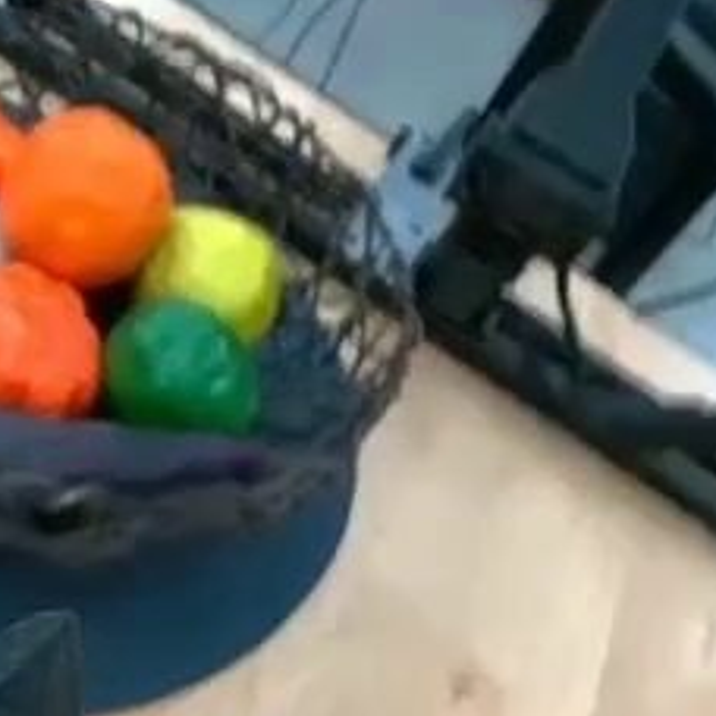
If each half of the frame held a separate inventory, which half's inventory, right or left, would be missing the orange near (x=89, y=193)? Answer: right
If the picture were mirrored horizontally, on which side of the orange near (x=89, y=193) would the lemon near (x=215, y=265) show up, right or left? Answer: left
To drag the basket near (x=61, y=45) away from the centre of the photo, which way should it be pulled, right or left? Answer: left
